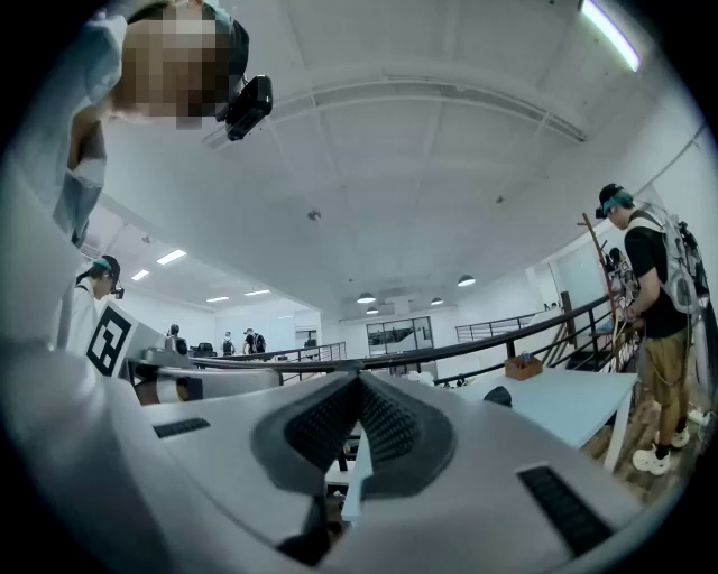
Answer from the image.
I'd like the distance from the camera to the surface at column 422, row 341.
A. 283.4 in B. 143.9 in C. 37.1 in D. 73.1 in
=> A.
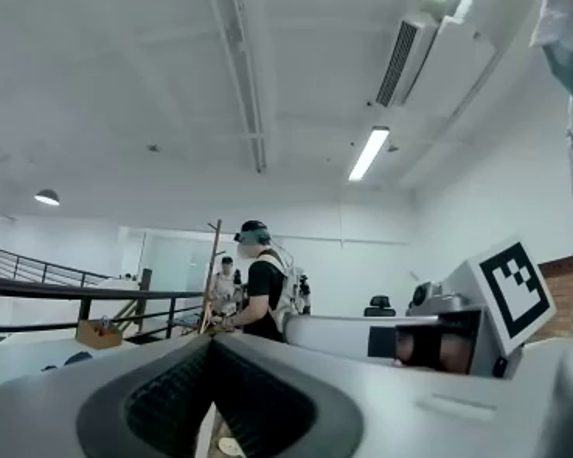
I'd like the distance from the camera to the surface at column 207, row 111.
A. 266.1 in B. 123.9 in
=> B.
